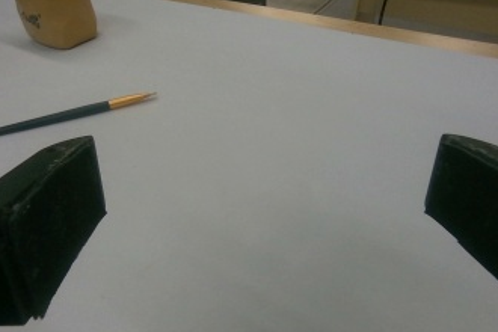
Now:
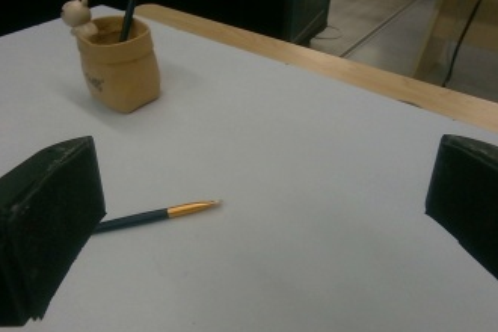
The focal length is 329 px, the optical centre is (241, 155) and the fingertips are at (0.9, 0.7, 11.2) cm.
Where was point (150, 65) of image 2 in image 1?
[84, 2]
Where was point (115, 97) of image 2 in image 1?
[52, 31]
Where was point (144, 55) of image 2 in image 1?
out of view
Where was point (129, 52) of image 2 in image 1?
out of view
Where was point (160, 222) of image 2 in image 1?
[103, 113]
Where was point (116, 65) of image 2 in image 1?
out of view
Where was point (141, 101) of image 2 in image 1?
[78, 39]
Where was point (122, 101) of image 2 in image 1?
[60, 35]
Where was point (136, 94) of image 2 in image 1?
[73, 28]
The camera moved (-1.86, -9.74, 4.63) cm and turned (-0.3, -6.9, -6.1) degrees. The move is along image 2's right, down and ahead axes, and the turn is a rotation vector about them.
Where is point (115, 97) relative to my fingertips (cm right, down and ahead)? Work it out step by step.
Match in image 1: (52, 31)
Lens distortion: small
With the camera's turn undone = (52, 31) rotated by (0.3, 6.9, 6.1) degrees = (114, 20)
Parallax in y = 20 - 97 = -77 px
Pixels from centre = 20 - 155 = -135 px
Depth = (focal length * move down - pixels from centre * move ahead) / parallax = (329 * (-9.74) - (-135) * 4.63) / (-77) = (-3204.46 - (-625.05)) / (-77) = -2579.41 / (-77) = 33.5 cm
Right of the camera = (x - centre x) * depth / focal length = (115 - 241) * 33.5 / 329 = -12.8 cm
Down from the camera = (y - centre y) * depth / focal length = (97 - 155) * 33.5 / 329 = -5.9 cm
Offset = (right, down, depth) - fingertips = (-12.8, -5.9, 33.5) - (0.9, 0.7, 11.2) = (-13.7, -6.6, 22.3) cm
Between the fingers? no
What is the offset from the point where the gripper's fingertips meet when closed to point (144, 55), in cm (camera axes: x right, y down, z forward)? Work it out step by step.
Match in image 1: out of view, so can't triangulate
Depth by eye: about 32.0 cm
Right of the camera = (x - centre x) * depth / focal length = (144 - 241) * 32.0 / 329 = -9.4 cm
Down from the camera = (y - centre y) * depth / focal length = (55 - 155) * 32.0 / 329 = -9.7 cm
Offset = (right, down, depth) - fingertips = (-9.4, -9.7, 32.0) - (0.9, 0.7, 11.2) = (-10.3, -10.4, 20.8) cm
Between the fingers? no
